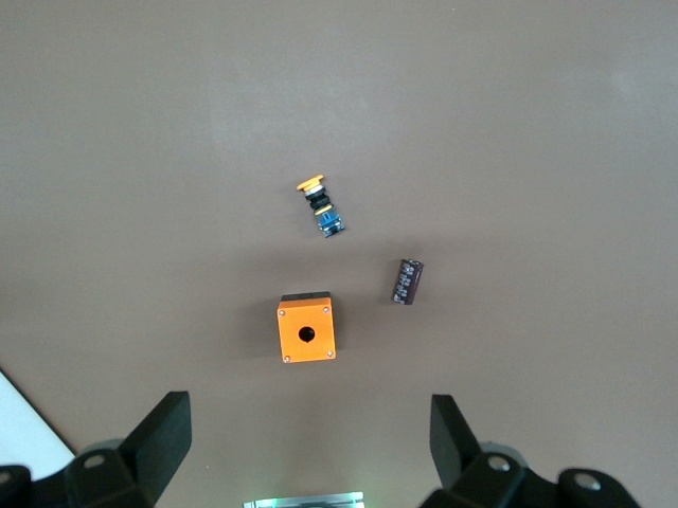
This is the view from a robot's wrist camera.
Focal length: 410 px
Q1. Not the pixel distance, the real one: how far is pixel (x=73, y=31) from pixel (x=192, y=488)? I need it in cm. No need to be exact. Tell me briefly.
A1. It's about 69 cm.

Q2. What distance separates pixel (x=446, y=39) from the camera? I need it in cm. No need to be exact. Tell me briefly.
A2. That's 54 cm.

Q3. Guess how far pixel (x=132, y=215) is from the lens. I need it in cm. No need to be exact. Tell me briefly.
A3. Somewhere near 57 cm.

Q4. For my depth test, please say which of pixel (x=192, y=488) and pixel (x=73, y=31) is the farther object. Tell me briefly.
A4. That would be pixel (x=192, y=488).

Q5. How far from the camera would you say pixel (x=280, y=173) is? I need it in cm. No need to be exact. Tell me briefly.
A5. Estimated at 56 cm.

Q6. In this photo, does pixel (x=368, y=458) lie less than 140 cm from the point the shot was taken from?
A6. Yes.

Q7. Say the depth of pixel (x=420, y=220). I need it in cm. No need to be exact. Tell me briefly.
A7. I'd say 58 cm.

